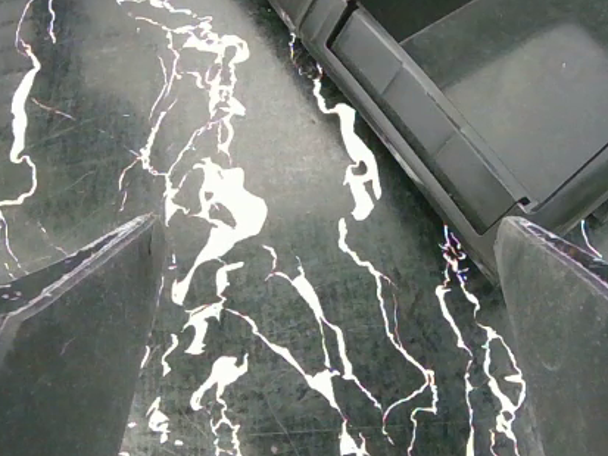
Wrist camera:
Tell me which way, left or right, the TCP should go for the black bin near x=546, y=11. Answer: For the black bin near x=546, y=11, it's right.
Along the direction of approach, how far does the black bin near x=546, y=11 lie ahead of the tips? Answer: 13 centimeters.
